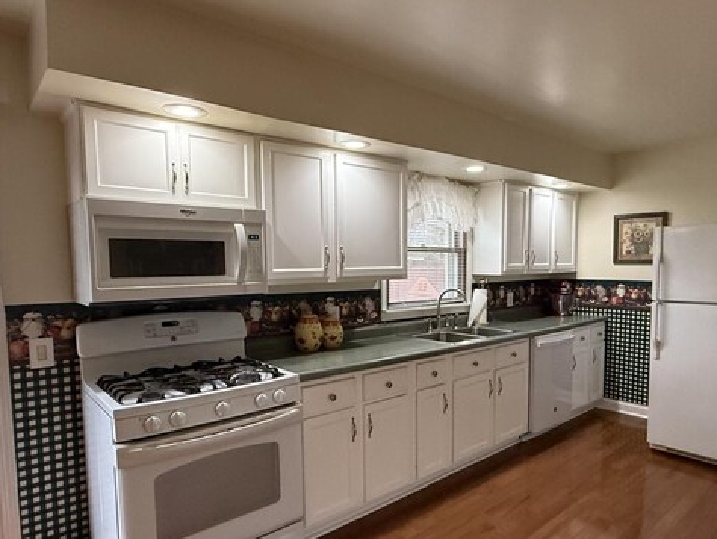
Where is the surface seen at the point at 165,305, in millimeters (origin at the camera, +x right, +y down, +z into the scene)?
(-957, 184, 2519)

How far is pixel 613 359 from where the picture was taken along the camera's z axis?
14.0 ft

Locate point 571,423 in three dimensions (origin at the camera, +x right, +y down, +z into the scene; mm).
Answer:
(1847, 1335, 4031)

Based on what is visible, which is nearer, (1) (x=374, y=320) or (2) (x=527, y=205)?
(1) (x=374, y=320)

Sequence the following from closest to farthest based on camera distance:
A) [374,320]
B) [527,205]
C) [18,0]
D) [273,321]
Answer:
[18,0]
[273,321]
[374,320]
[527,205]

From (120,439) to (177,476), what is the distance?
269mm

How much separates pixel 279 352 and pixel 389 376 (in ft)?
2.21

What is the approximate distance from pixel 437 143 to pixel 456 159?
279mm

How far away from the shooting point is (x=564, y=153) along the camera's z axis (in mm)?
3815

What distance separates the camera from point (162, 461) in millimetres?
1852

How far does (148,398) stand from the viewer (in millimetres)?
1899

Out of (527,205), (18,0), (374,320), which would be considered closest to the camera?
(18,0)

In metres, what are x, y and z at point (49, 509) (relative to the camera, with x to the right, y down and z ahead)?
(-1.39, 1.08, 2.25)

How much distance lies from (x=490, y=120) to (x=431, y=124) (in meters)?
0.61

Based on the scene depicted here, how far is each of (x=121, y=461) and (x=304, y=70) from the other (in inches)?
71.3

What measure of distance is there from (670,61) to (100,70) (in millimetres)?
2522

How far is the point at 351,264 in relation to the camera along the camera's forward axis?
2.82 meters

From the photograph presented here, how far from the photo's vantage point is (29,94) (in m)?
2.20

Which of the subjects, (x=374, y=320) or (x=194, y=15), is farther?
(x=374, y=320)

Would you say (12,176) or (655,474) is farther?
(655,474)

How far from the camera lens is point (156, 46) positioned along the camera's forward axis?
1.97 m

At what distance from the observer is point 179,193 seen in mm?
2229

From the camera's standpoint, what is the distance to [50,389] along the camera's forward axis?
2250 millimetres
